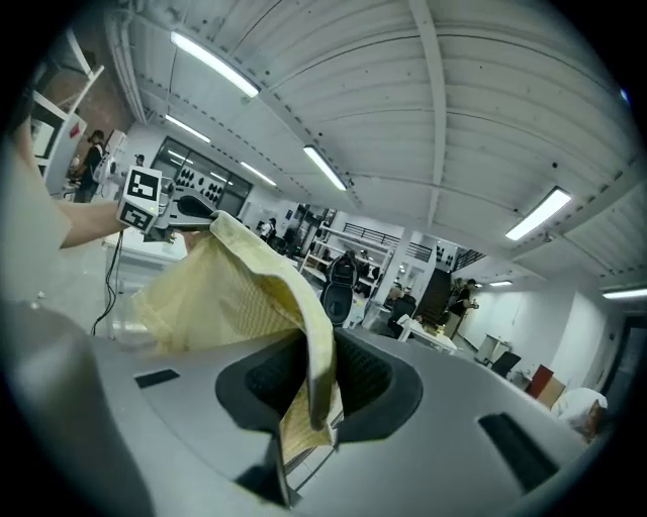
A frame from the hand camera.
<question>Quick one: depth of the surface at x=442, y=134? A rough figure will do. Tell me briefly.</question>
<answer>Roughly 98 cm.</answer>
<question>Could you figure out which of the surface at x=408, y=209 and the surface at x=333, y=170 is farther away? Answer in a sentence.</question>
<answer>My answer is the surface at x=408, y=209.</answer>
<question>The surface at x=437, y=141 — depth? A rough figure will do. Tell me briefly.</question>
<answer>Around 109 cm.</answer>
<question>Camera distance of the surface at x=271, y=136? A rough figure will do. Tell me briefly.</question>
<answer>242 cm or so.</answer>
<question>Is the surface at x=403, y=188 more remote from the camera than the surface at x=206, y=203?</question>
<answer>Yes.</answer>
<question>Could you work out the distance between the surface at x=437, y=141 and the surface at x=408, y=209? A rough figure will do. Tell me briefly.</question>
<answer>Roughly 208 cm.</answer>
